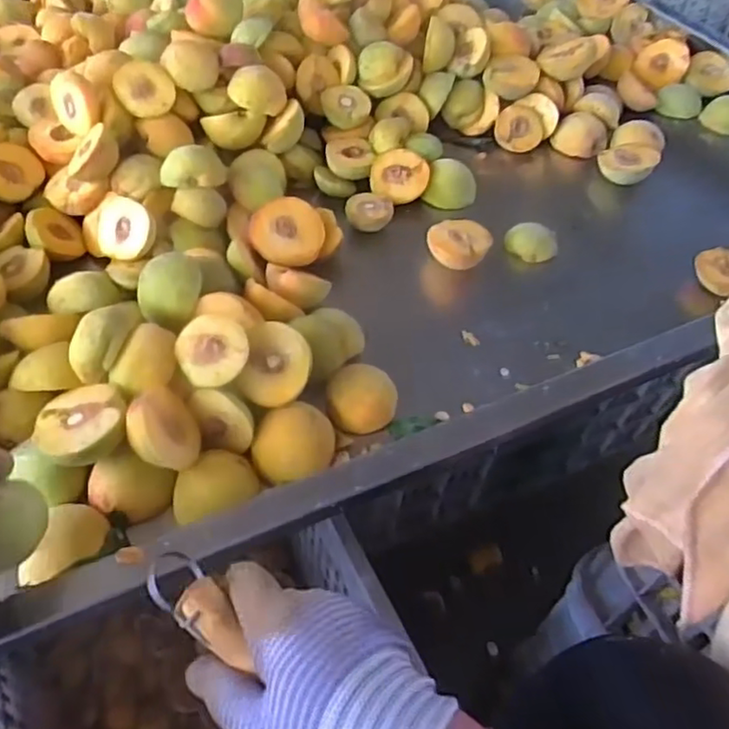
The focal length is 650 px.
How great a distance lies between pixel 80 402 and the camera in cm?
47.3

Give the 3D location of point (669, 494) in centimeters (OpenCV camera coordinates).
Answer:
(18.2, 7.7, 41.2)

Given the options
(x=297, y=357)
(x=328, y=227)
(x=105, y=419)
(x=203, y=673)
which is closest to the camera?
(x=203, y=673)

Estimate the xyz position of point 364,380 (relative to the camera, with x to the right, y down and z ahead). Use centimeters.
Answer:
(-0.1, 1.2, 54.2)

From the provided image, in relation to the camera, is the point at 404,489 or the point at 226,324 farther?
the point at 404,489

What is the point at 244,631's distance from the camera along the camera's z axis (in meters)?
0.326

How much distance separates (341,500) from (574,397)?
204mm

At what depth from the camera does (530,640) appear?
2.761 ft

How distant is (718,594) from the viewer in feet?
1.293

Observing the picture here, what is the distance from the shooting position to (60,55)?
2.588 ft

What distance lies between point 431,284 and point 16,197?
437mm

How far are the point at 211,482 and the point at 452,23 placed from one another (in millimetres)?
660

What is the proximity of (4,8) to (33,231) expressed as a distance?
448 mm

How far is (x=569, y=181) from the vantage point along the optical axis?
2.692 feet

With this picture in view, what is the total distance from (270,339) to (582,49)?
0.574 m

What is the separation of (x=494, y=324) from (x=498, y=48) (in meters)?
0.401

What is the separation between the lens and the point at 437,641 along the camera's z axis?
814 millimetres

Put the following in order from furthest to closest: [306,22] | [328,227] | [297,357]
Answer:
1. [306,22]
2. [328,227]
3. [297,357]

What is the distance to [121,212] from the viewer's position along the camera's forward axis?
58.8 cm

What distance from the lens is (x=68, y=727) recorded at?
0.717 metres

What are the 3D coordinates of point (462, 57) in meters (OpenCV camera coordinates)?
(0.121, -0.383, 0.800)

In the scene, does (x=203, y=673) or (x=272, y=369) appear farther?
(x=272, y=369)

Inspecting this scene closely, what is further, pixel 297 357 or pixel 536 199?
pixel 536 199
